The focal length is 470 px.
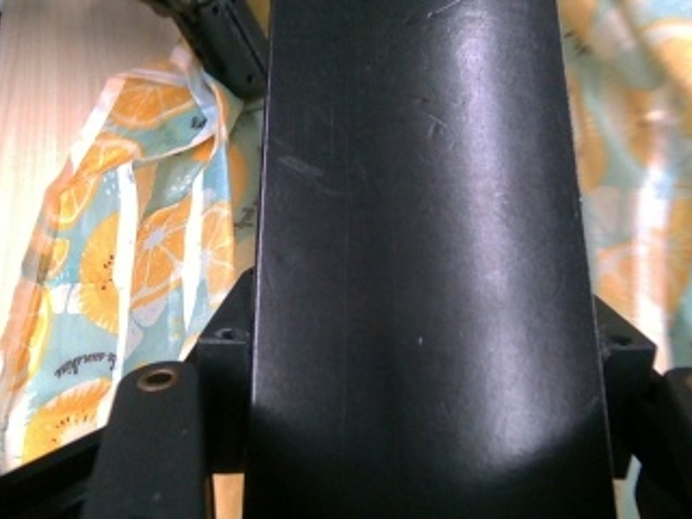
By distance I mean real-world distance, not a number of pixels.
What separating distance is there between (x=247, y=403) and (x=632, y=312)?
14.4 cm

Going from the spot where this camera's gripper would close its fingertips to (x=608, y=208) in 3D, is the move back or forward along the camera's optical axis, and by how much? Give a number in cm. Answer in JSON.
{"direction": "forward", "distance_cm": 6.2}

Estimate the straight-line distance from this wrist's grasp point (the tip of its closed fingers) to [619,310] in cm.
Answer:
9.8

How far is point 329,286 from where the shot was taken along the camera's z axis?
0.071m

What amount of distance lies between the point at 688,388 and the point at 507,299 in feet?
0.090

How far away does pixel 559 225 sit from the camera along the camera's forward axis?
73mm

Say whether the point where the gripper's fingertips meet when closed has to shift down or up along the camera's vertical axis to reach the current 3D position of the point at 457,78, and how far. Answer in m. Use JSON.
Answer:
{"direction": "up", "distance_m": 0.037}

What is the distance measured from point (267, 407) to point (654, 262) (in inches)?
6.18

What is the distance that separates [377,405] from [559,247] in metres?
0.037

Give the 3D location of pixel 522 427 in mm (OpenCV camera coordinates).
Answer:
(25, 24, 65)

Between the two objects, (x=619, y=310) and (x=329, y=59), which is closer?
(x=329, y=59)

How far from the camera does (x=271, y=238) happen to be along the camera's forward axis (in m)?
0.073

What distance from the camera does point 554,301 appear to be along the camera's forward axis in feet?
0.229

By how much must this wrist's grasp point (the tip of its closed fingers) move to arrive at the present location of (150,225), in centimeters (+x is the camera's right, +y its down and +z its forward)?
(-9.0, -2.0, 8.0)

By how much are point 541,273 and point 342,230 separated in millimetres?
31

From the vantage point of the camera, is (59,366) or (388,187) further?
(59,366)

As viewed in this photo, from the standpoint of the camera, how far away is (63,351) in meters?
0.175

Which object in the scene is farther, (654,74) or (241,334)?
(654,74)

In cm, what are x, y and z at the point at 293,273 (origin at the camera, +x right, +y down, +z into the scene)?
(-0.8, 0.2, 7.2)

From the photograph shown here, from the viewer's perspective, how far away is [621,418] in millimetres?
75

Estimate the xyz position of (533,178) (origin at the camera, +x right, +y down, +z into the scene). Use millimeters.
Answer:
(30, -13, 75)

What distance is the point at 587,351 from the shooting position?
0.224 feet

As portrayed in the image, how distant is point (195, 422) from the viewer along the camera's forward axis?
0.198ft

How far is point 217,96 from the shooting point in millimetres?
198

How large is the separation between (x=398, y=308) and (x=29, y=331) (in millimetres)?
169
